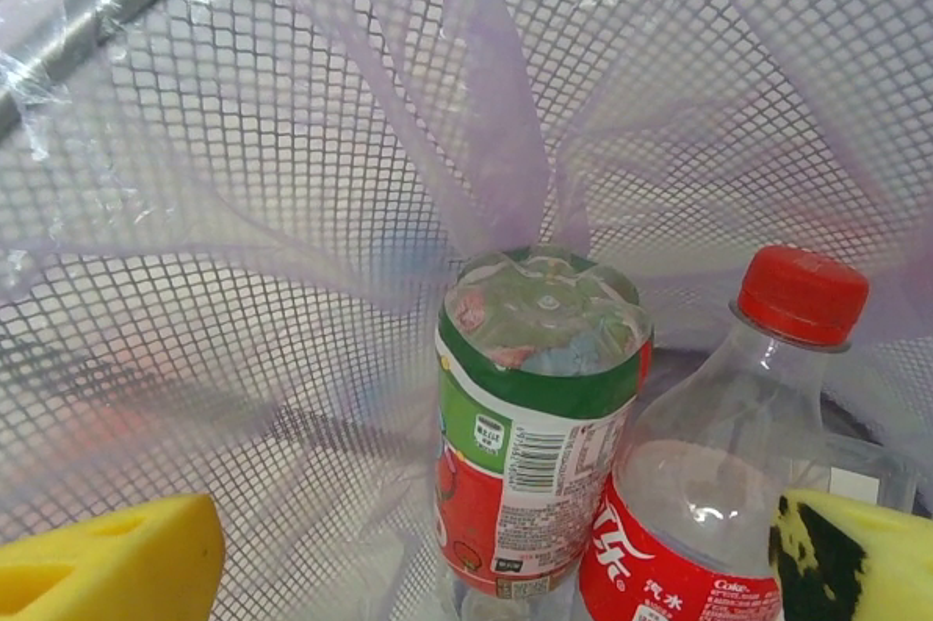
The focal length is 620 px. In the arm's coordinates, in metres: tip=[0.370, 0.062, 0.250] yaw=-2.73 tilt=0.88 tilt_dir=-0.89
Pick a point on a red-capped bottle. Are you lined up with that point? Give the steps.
Red-capped bottle: pixel (677, 588)
Spot straight below the gripper: (602, 530)
Offset right in the picture ≈ 0.021 m
Offset up in the picture ≈ -0.016 m
Picture right, in the arm's axes = (cos(yaw), sin(yaw)) = (cos(-2.73), sin(-2.73)) = (-0.916, -0.400)
Picture up, in the arm's axes = (-sin(yaw), cos(yaw)) = (0.400, -0.916)
Move = offset right · picture right + offset up · picture up = 0.021 · (-0.916, -0.400) + (-0.016) · (0.400, -0.916) = (-0.026, 0.006) m
New position = tip + move = (0.370, 0.062) + (-0.026, 0.006) = (0.344, 0.068) m
Distance to move = √((-0.026)² + 0.006²) = 0.027 m
Lined up (within 0.02 m)? 0.027 ≥ 0.02, so no
